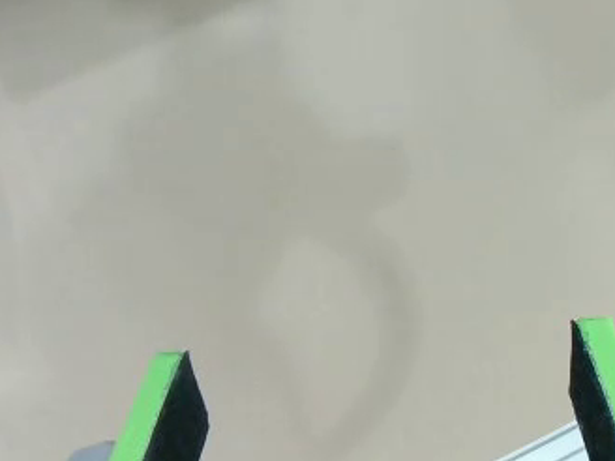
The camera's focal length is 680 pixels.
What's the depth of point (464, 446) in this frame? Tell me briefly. Point (464, 446) appears at a camera distance of 41.6 centimeters.
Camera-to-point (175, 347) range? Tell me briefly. Point (175, 347) is at a depth of 37.2 centimeters.
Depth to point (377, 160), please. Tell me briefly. Point (377, 160) has a depth from the camera of 36.0 centimeters.
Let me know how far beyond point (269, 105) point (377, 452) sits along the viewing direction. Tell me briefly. The extra depth of point (377, 452) over point (269, 105) is 6.3 centimeters.
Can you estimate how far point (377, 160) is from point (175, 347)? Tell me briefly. The estimated distance from point (377, 160) to point (175, 347) is 15.2 centimeters.
